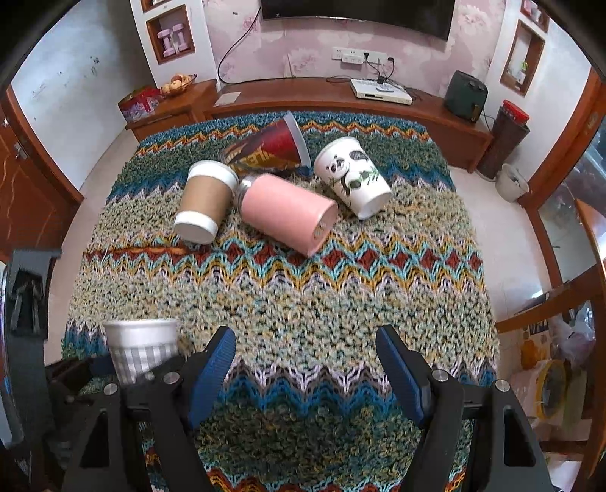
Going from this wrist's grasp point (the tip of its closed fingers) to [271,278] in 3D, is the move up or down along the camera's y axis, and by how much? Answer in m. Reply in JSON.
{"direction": "up", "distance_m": 0.024}

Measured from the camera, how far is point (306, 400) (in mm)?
202

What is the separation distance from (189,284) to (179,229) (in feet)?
0.22

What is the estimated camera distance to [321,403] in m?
0.20

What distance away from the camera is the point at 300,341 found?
226 millimetres

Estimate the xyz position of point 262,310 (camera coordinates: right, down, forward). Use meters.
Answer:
(-0.046, 0.045, 0.240)

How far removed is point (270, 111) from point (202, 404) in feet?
4.25

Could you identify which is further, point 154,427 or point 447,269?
point 447,269

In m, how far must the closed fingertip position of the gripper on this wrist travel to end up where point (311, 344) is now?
0.10

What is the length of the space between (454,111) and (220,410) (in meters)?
1.67

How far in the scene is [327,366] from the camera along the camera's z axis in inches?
8.45

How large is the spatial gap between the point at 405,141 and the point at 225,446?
1.722ft

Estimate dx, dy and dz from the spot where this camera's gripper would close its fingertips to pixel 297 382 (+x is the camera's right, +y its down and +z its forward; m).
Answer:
(-0.010, 0.076, 0.080)

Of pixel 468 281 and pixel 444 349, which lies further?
pixel 468 281

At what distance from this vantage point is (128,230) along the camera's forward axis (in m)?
0.29

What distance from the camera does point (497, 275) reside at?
936mm

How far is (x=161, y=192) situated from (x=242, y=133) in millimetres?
185

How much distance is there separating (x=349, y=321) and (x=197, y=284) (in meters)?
0.18

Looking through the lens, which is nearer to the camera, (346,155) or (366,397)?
(366,397)

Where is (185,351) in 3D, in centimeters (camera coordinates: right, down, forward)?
(-13.3, 9.2, 22.2)

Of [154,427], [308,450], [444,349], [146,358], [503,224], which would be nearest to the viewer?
[154,427]

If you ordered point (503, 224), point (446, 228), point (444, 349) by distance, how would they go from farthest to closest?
point (503, 224), point (446, 228), point (444, 349)

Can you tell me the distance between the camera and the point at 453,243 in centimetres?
26.7

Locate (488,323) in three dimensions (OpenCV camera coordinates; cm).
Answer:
(22.7, 7.0, 22.0)

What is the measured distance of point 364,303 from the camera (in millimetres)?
239

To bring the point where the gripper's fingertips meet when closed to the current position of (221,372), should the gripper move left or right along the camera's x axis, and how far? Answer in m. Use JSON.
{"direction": "left", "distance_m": 0.041}

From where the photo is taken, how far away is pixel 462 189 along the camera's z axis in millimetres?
1170
